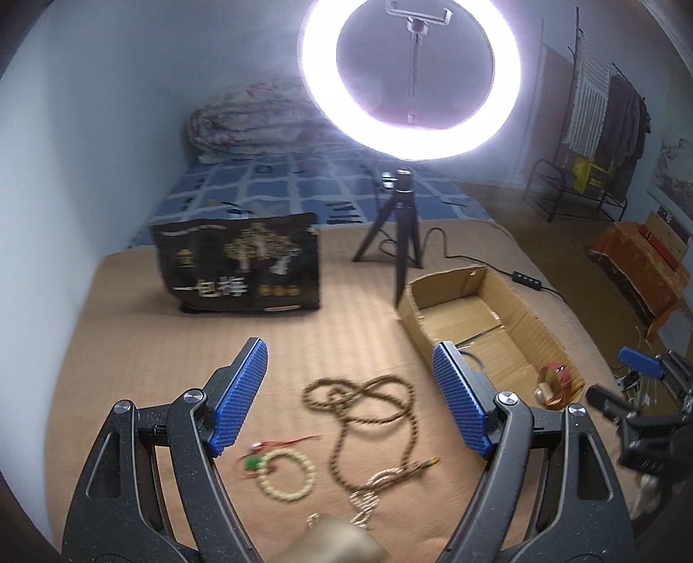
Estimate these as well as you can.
Query: Say which is more distant from the camera: point 337,399 or point 327,227.
Result: point 327,227
Query: I'm wondering how far point 188,108 is from point 327,227. Give it in m. Digits only.
Result: 0.880
Query: depth of point 483,186
Give it in m. Digits only.
Result: 1.762
Query: Is point 460,134 more remote from the camera than point 325,162? (yes/no)
Result: No
